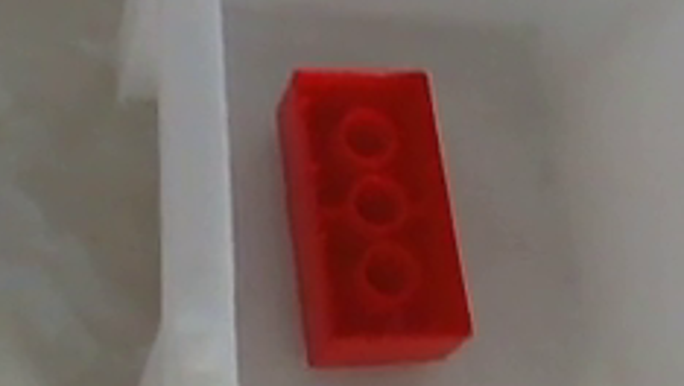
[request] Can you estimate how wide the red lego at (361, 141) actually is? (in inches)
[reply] 1.4 inches
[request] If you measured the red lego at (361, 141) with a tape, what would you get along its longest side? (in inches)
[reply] 2.6 inches
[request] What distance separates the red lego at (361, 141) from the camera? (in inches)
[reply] 10.1 inches
